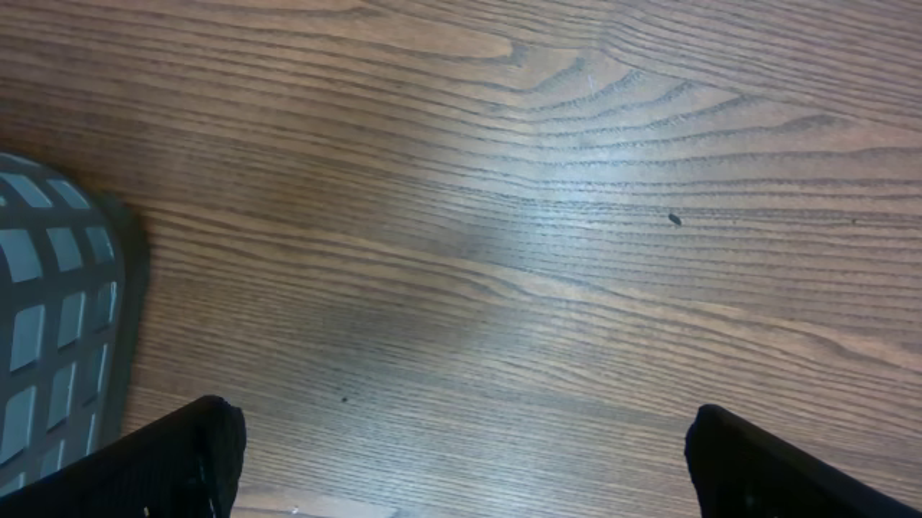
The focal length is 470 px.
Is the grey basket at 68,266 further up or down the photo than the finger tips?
up

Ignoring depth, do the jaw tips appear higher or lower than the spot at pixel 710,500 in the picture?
higher

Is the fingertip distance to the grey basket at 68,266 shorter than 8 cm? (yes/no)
no

